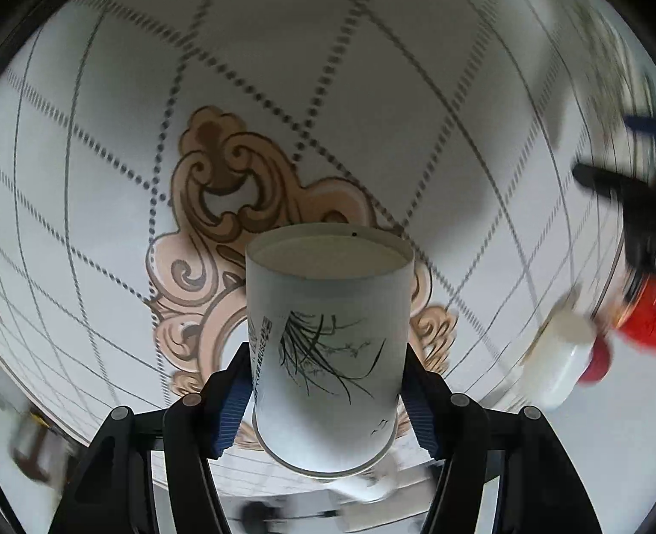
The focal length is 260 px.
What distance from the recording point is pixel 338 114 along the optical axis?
77 mm

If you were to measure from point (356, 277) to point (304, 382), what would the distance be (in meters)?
0.035

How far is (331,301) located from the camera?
67 mm

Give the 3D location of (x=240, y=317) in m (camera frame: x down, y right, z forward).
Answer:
(0.023, -0.040, 0.114)

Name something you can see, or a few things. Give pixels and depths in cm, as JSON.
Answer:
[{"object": "tablecloth", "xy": [369, 95], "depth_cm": 7.4}]

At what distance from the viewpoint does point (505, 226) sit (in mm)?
110

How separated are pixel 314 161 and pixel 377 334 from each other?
0.196 ft

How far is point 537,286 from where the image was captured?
14.1 cm

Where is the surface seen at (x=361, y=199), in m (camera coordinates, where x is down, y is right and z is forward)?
(-0.025, 0.012, 0.095)

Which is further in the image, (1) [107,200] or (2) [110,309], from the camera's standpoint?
(2) [110,309]

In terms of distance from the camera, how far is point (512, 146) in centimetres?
8.9

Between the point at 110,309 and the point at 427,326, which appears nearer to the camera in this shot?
the point at 110,309

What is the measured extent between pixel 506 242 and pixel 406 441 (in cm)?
23.2

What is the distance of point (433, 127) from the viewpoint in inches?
3.26

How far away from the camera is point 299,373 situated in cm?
7.2

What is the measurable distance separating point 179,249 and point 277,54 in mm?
80

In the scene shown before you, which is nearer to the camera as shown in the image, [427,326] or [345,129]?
[345,129]

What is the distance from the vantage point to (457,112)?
0.264 ft
